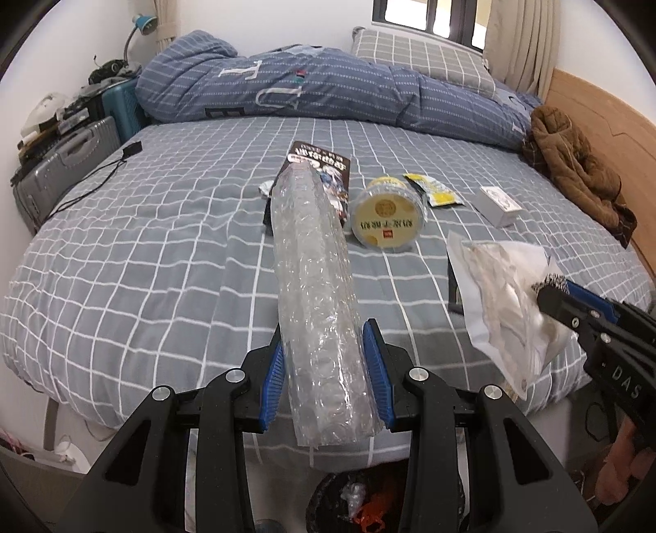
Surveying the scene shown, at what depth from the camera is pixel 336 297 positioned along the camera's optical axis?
0.10 metres

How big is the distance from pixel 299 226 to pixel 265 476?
19.8cm

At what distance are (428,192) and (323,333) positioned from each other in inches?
14.56

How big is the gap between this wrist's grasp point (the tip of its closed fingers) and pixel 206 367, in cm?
12.6

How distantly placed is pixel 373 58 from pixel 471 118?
446 mm

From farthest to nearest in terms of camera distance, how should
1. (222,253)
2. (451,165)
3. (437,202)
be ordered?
(451,165) → (437,202) → (222,253)

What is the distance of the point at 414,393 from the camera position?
0.228 ft

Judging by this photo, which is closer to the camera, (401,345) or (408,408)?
(408,408)

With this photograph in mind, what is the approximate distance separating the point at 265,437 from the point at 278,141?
0.61m

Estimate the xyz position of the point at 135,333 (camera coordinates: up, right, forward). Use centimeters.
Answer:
(-6.6, -19.7, 20.0)

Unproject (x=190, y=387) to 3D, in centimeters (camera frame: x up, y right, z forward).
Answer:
(-10.0, -11.5, 17.6)

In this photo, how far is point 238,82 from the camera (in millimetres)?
640

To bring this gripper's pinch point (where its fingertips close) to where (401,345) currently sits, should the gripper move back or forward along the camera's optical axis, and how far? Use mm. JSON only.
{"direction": "forward", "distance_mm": 84}

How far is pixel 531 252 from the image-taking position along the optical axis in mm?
131

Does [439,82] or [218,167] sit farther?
[439,82]

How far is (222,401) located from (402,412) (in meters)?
0.05

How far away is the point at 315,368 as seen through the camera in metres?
0.09

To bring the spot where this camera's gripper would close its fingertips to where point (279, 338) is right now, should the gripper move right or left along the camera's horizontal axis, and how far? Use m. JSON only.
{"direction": "left", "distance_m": 0.018}

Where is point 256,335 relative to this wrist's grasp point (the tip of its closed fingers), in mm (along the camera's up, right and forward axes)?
(-22, -60, 78)

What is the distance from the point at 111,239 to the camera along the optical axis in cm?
27.9

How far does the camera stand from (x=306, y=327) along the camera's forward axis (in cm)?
9.5

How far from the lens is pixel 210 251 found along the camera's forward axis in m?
0.27

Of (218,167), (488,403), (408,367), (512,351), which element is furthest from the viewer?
(218,167)

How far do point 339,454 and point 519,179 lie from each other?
0.85m

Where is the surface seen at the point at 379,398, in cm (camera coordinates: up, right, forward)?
(-4.3, 1.8, 7.5)

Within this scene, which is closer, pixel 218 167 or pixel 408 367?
pixel 408 367

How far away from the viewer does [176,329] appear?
0.676ft
